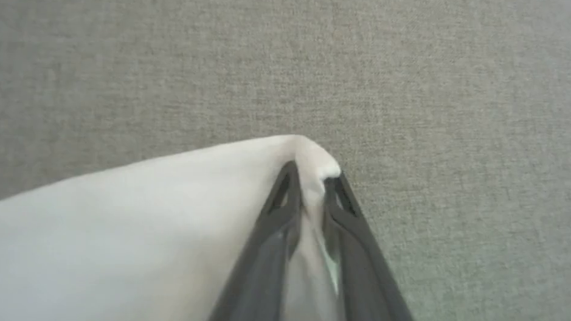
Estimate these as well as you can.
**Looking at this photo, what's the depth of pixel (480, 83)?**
Depth: 4.7in.

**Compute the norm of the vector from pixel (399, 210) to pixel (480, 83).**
My estimate is 2.6in.

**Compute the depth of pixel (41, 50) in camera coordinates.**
The depth is 3.7in.

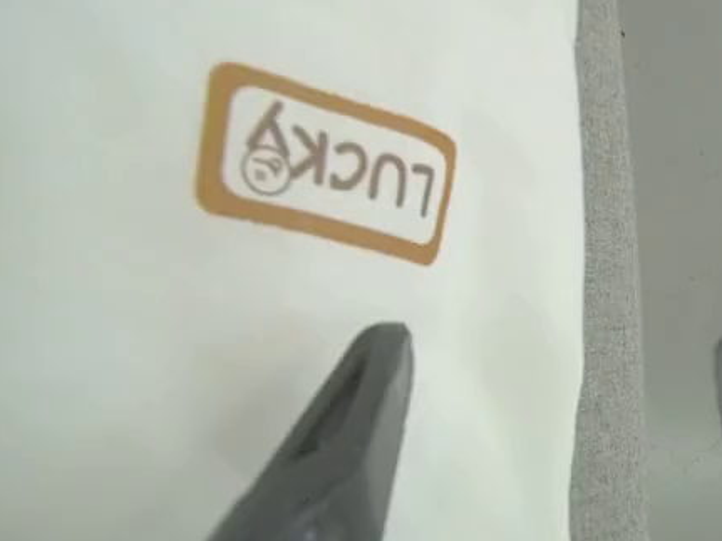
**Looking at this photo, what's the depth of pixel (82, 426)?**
Depth: 3.8in.

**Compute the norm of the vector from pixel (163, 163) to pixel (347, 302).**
My estimate is 1.2in.

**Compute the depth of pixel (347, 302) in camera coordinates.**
The depth is 4.7in.

